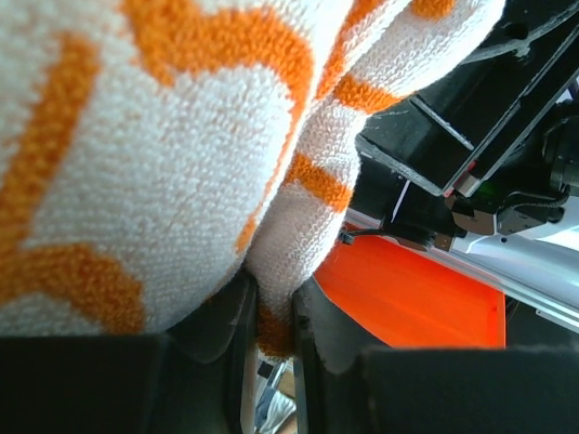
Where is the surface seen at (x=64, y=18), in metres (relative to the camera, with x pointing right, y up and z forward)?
(-0.023, 0.021, 0.043)

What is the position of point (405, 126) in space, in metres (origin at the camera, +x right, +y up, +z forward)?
(0.043, 0.034, 0.157)

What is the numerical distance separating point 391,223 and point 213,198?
1.357 feet

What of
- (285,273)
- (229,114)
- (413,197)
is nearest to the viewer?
(229,114)

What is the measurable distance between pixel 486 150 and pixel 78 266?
0.177m

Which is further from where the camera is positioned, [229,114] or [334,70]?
[334,70]

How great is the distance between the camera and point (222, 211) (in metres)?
0.085

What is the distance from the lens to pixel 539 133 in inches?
9.82

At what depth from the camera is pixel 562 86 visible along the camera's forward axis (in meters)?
0.176

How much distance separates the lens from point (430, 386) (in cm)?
3.2

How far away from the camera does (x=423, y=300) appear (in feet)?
2.559

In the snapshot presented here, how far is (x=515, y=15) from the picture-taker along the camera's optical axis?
153mm

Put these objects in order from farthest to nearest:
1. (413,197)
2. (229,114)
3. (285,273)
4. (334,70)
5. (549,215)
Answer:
(413,197) > (549,215) > (285,273) > (334,70) > (229,114)

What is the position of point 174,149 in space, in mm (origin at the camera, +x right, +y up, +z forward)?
(-18, 10, 65)

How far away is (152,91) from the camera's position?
56mm

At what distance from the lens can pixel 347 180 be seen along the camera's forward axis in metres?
0.117

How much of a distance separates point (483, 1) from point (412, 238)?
0.376 metres

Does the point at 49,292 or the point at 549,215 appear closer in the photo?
the point at 49,292

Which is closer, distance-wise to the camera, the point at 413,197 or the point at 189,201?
the point at 189,201

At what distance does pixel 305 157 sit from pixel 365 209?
1.249ft

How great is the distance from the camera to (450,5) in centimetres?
10.3

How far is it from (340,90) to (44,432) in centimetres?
9.7

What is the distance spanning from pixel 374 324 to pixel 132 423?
30.52 inches
